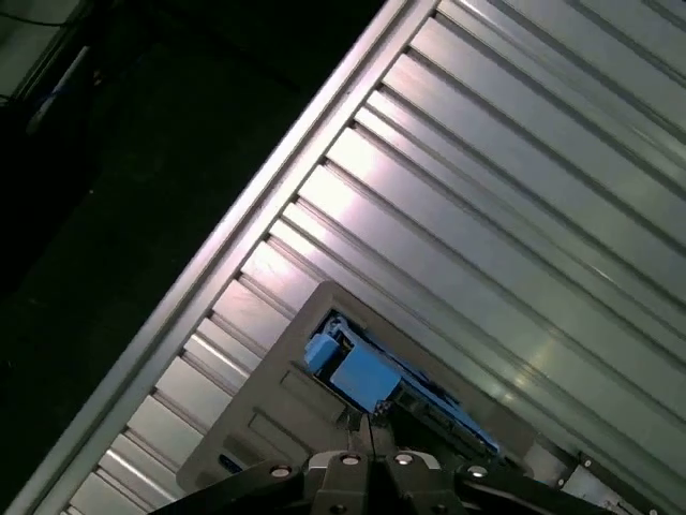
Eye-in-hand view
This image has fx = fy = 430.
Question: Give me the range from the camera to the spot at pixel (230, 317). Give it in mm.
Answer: 350

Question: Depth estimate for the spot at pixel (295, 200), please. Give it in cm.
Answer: 36.0

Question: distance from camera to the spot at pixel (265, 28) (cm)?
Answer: 116.0

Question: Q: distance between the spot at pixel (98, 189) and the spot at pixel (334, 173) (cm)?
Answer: 103.8

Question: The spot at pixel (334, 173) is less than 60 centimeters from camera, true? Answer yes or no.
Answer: yes

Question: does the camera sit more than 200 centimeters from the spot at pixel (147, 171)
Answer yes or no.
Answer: no

